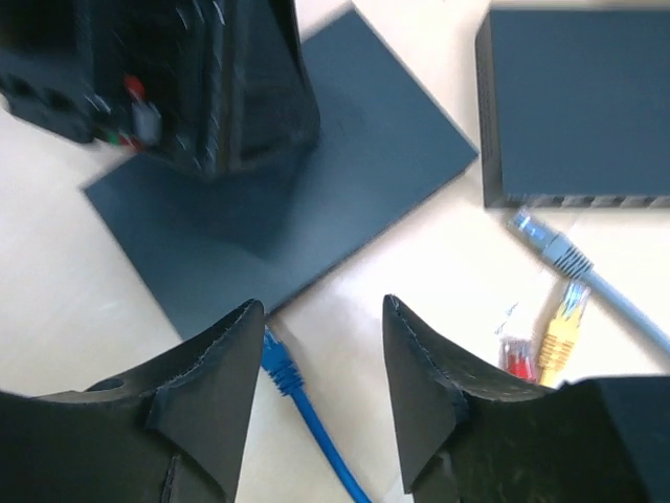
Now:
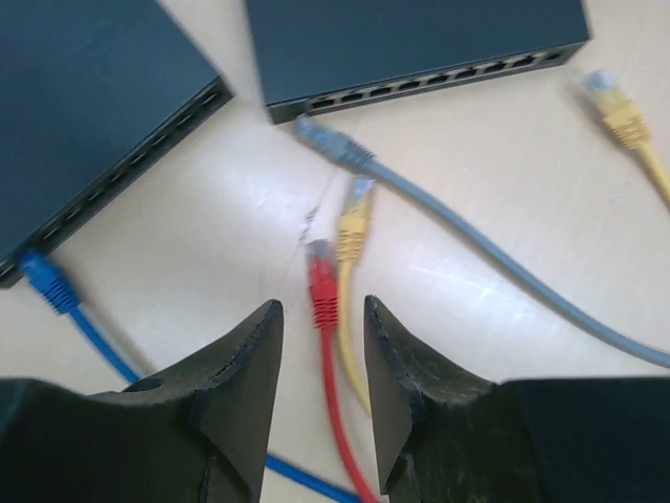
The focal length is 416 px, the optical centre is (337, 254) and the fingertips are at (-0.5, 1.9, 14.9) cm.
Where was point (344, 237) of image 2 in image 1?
[552, 343]
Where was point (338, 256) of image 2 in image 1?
[541, 361]
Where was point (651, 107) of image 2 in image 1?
out of view
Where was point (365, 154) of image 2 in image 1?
[584, 262]
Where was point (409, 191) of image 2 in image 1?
[624, 309]
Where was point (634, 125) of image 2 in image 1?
out of view
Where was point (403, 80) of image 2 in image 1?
[641, 195]
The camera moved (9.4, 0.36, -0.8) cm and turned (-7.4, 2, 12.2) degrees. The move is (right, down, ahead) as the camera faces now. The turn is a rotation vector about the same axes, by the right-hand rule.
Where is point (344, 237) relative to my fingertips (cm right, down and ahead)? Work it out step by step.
Same point in image 1: (552, 343)
Lens distortion: small
Corrected for the turn = (552, 343) rotated by (7.4, -2, -12.2) degrees = (539, 243)
Disparity in x = 539 - 344 = 195 px
Pixels from centre = 539 - 337 = 202 px
Depth = (focal length * move right - pixels from centre * move ahead) / disparity = (416 * 9.4 - 202 * (-0.8)) / 195 = (3910.4 - (-161.6)) / 195 = 4072 / 195 = 20.9 cm
Right of the camera = (x - centre x) * depth / focal length = (344 - 337) * 20.9 / 416 = 0.4 cm
Down from the camera = (y - centre y) * depth / focal length = (237 - 254) * 20.9 / 416 = -0.9 cm
From the fingertips = (right, down, depth) - fingertips = (0.4, -0.9, 20.9) - (-0.5, 1.9, 14.9) = (0.9, -2.8, 6.0) cm
If I closed now, would that point be between the fingertips? no
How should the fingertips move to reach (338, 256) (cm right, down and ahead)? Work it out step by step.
Same point in image 1: (541, 361)
Lens distortion: small
Corrected for the turn = (541, 361) rotated by (7.4, -2, -12.2) degrees = (532, 262)
Disparity in x = 532 - 338 = 194 px
Pixels from centre = 532 - 337 = 195 px
Depth = (focal length * move right - pixels from centre * move ahead) / disparity = (416 * 9.4 - 195 * (-0.8)) / 194 = (3910.4 - (-156)) / 194 = 4066.4 / 194 = 21.0 cm
Right of the camera = (x - centre x) * depth / focal length = (338 - 337) * 21.0 / 416 = 0.1 cm
Down from the camera = (y - centre y) * depth / focal length = (256 - 254) * 21.0 / 416 = 0.1 cm
From the fingertips = (right, down, depth) - fingertips = (0.1, 0.1, 21.0) - (-0.5, 1.9, 14.9) = (0.6, -1.8, 6.1) cm
If I closed now, would that point be between the fingertips? no
